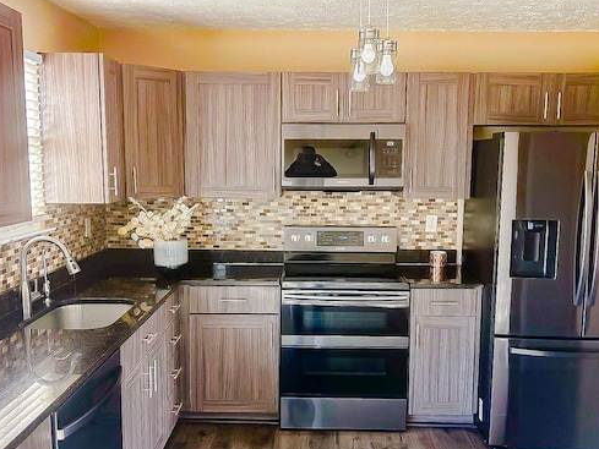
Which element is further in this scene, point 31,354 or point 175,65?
point 175,65

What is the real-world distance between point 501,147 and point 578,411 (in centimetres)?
150

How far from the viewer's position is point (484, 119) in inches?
133

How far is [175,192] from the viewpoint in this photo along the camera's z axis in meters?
3.38

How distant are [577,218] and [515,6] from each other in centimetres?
116

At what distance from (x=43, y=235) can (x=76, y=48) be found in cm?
124

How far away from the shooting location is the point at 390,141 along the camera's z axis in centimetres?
336

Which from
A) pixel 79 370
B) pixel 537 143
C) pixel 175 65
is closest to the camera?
pixel 79 370

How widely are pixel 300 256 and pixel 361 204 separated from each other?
53cm

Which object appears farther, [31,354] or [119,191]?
[119,191]

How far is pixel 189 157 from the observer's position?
3.41m

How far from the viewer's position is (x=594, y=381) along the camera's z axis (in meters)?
3.00

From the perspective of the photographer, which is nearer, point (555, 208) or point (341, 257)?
point (555, 208)

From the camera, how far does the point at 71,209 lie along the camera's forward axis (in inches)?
125

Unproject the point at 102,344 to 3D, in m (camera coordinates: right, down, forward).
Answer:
(-0.74, 0.45, 2.10)

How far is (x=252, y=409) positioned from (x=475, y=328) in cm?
141

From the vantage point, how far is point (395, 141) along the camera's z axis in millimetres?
3356

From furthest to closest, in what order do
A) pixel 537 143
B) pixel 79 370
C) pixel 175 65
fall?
pixel 175 65, pixel 537 143, pixel 79 370

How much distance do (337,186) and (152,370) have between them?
4.91ft

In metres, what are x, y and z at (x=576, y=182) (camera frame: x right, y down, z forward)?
(1.43, -0.21, 2.90)

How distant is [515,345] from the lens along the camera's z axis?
3.03 metres

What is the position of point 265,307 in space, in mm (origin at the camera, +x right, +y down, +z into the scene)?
(-201, 489, 3273)

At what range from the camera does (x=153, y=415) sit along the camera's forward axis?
2.71 m
